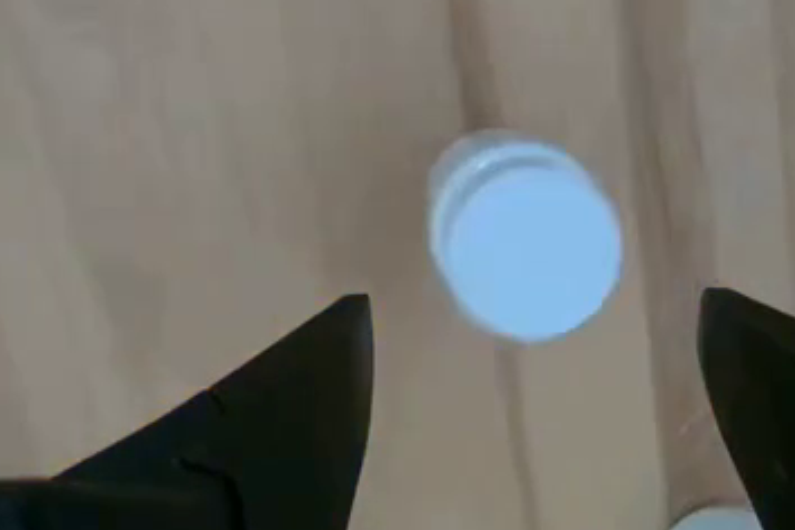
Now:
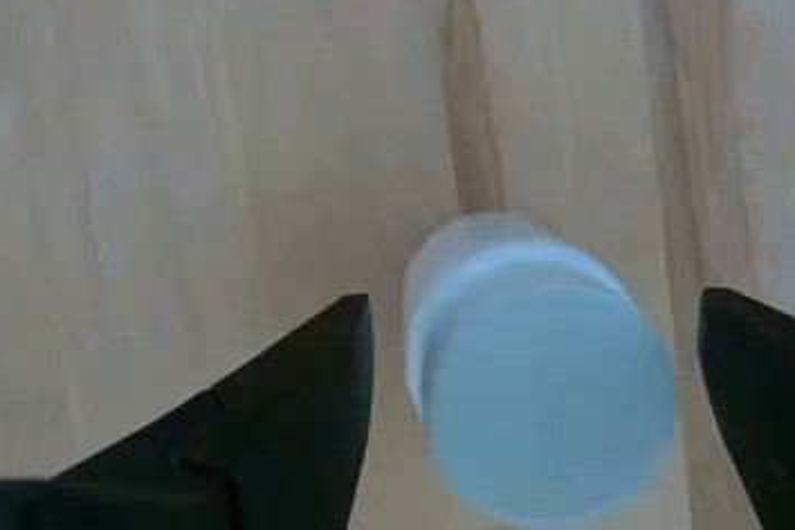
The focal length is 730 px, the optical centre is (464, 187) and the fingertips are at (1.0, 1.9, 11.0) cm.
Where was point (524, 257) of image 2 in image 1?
[515, 153]
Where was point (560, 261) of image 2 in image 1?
[543, 157]
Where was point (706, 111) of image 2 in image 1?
[664, 51]
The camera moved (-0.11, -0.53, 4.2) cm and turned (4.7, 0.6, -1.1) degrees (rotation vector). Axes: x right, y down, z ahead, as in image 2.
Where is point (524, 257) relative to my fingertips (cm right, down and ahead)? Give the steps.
Match in image 1: (515, 153)
Lens distortion: small
With the camera's turn undone = (515, 153) rotated by (-4.7, -0.6, 1.1) degrees = (507, 214)
Shift in y = 214 - 257 = -43 px
Pixels from centre = 214 - 187 = 27 px
Depth = (focal length × move down - pixels from centre × move ahead) / shift = (730 × (-0.53) - 27 × 4.2) / (-43) = (-386.9 - 113.4) / (-43) = -500.3 / (-43) = 11.6 cm
Right of the camera = (x - centre x) × depth / focal length = (524 - 464) × 11.6 / 730 = 1.0 cm
Down from the camera = (y - centre y) × depth / focal length = (257 - 187) × 11.6 / 730 = 1.1 cm
From the fingertips = (right, down, depth) - fingertips = (1.0, 1.1, 11.6) - (1.0, 1.9, 11.0) = (0.0, -0.8, 0.6) cm
If I closed now, would that point be between the fingertips? maybe
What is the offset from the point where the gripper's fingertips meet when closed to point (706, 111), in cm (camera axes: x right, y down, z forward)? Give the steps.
Match in image 1: (664, 51)
Lens distortion: small
With the camera's turn undone = (664, 51) rotated by (-4.7, -0.6, 1.1) degrees = (656, 116)
Shift in x = 656 - 706 = -50 px
Pixels from centre = 656 - 464 = 192 px
Depth = (focal length × move right - pixels from centre × move ahead) / shift = (730 × (-0.11) - 192 × 4.2) / (-50) = (-80.3 - 806.4) / (-50) = -886.7 / (-50) = 17.7 cm
Right of the camera = (x - centre x) × depth / focal length = (706 - 464) × 17.7 / 730 = 5.9 cm
Down from the camera = (y - centre y) × depth / focal length = (111 - 187) × 17.7 / 730 = -1.8 cm
From the fingertips = (right, down, depth) - fingertips = (5.9, -1.8, 17.7) - (1.0, 1.9, 11.0) = (4.9, -3.7, 6.7) cm
If I closed now, would that point be between the fingertips? no
